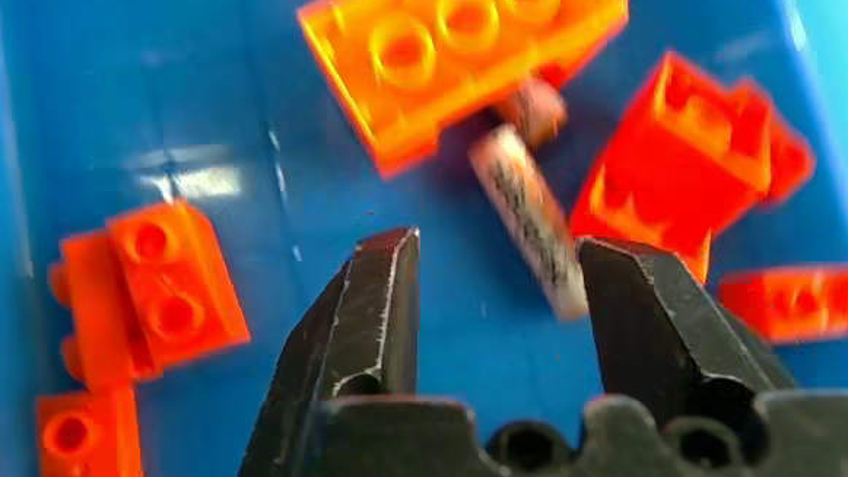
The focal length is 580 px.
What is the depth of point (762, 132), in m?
0.134
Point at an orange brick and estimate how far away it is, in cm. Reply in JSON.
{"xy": [89, 431], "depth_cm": 11.4}
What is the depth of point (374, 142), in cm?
11.7
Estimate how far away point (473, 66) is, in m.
0.123
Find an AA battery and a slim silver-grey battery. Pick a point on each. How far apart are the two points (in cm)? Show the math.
AA battery: pixel (536, 110), depth ≈ 13.9 cm
Slim silver-grey battery: pixel (511, 178), depth ≈ 13.9 cm
Gap across the image ≈ 1.8 cm
Depth gap = 13.9 - 13.9 = 0.0 cm
Distance = √(gap across the image² + depth gap²) = √(1.8² + 0.0²) = 1.8 cm
